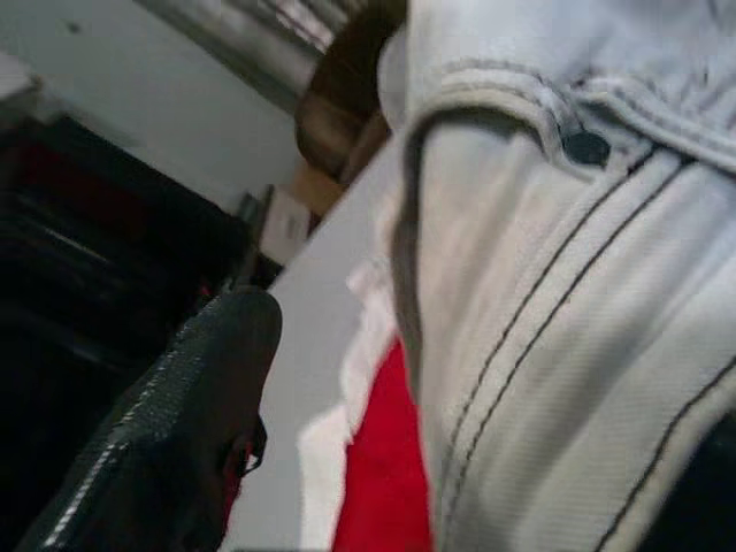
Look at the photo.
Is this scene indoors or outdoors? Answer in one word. Indoors
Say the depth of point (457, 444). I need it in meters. 0.074
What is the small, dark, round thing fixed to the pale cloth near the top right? It looks like a dark button or stud on the garment.
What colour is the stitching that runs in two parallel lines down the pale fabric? The parallel stitching is black.
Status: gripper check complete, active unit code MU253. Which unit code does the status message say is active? The active unit code is MU253.
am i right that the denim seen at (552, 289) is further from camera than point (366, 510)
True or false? false
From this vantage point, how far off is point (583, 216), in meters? 0.072
